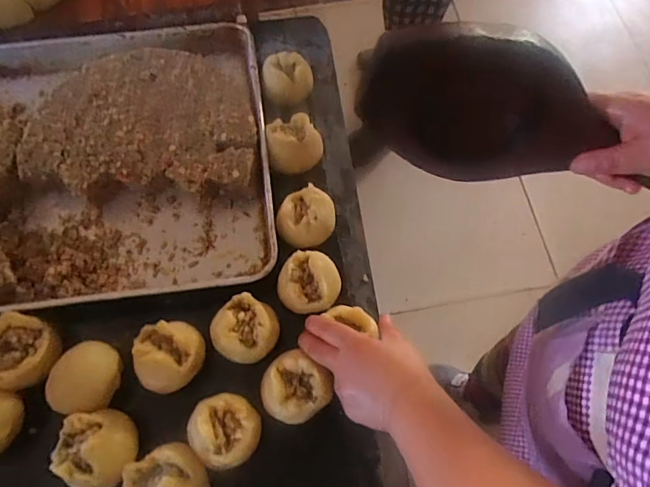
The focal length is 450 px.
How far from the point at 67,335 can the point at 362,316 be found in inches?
15.59

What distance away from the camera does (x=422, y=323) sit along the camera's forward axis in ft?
4.19

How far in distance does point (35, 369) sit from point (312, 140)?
42.0 centimetres

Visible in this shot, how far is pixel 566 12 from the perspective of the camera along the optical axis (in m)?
1.72

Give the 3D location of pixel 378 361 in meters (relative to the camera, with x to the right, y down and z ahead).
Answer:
(0.053, 0.117, 0.443)

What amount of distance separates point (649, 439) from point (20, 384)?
556 millimetres

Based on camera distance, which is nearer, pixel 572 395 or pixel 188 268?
pixel 572 395

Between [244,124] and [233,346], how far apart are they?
286 millimetres

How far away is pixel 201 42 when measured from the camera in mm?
672

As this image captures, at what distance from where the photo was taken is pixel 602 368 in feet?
1.06

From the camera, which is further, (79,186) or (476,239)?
(476,239)

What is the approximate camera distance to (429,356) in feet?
4.08

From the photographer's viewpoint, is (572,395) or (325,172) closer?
(572,395)

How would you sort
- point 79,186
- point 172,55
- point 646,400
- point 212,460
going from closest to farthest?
point 646,400 → point 212,460 → point 79,186 → point 172,55

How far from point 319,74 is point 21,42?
43.9 cm

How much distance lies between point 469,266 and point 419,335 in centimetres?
26.0

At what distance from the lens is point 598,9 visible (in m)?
1.74

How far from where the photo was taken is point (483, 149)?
400 mm

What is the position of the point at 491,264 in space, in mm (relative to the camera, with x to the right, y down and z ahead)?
(497, 63, 1328)

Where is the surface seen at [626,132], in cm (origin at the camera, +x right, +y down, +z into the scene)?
(25.6, -9.4, 37.9)

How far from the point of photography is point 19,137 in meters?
0.59

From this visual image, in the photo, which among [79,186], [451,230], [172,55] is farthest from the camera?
[451,230]

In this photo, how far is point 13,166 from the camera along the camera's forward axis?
56.7 centimetres
